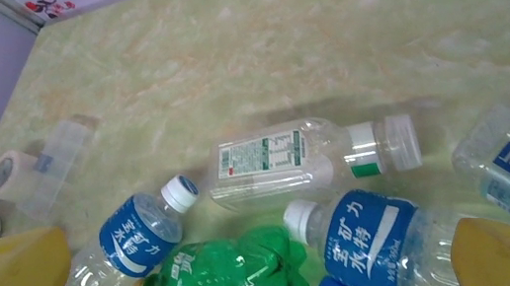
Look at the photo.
[request] Mirror the photo across its vertical centre line. From the green bottle at (212, 283), which way is the blue-labelled bottle at (385, 249) now, right or left? Format: JSON
[reply] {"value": "left"}
[request] Pushing the white-labelled bottle at (306, 158) in a straight line until it touches the green bottle at (212, 283): which way does the white-labelled bottle at (306, 158) travel in the camera's view, right or left? Format: JSON
[reply] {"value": "left"}
[request] A hand reaching in from which edge of the photo is less likely to knock the blue-labelled bottle at (385, 249), left or right? Format: JSON
[reply] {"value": "left"}
